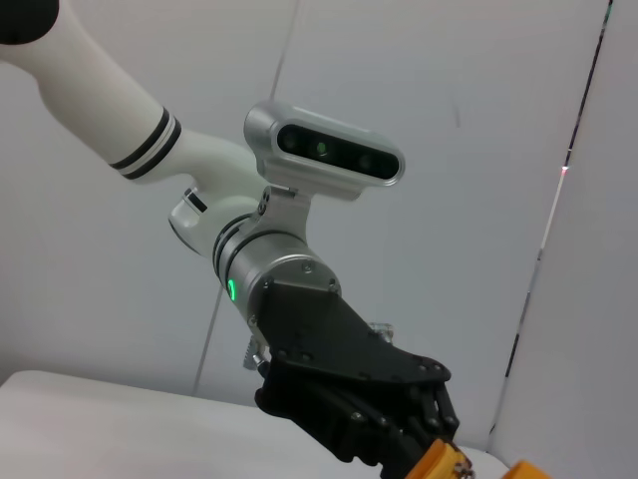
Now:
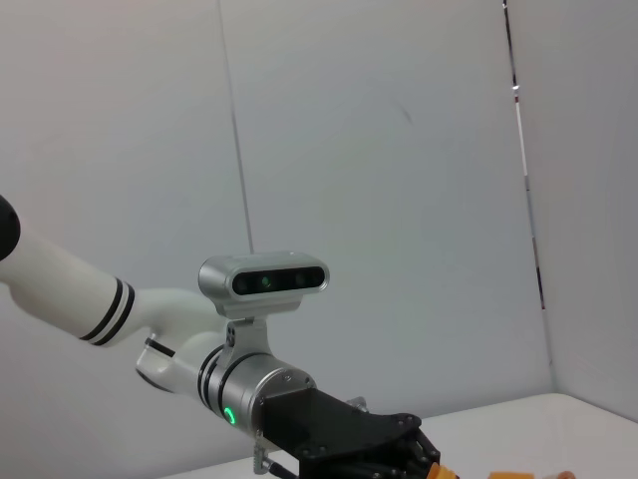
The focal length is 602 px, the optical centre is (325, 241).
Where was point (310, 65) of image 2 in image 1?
[386, 27]
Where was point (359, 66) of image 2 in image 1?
[433, 49]
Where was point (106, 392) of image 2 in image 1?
[43, 266]
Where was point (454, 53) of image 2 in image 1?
[530, 78]
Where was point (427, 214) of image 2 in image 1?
[437, 225]
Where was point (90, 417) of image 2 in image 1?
[16, 284]
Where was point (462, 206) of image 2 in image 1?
[474, 232]
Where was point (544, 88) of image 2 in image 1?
[604, 150]
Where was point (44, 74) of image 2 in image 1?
out of view
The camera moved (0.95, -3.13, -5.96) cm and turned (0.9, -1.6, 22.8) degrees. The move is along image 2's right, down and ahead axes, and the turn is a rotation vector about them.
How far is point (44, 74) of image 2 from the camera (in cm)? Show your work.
Match in image 1: out of view, so can't triangulate
Estimated depth ≈ 76.0 cm
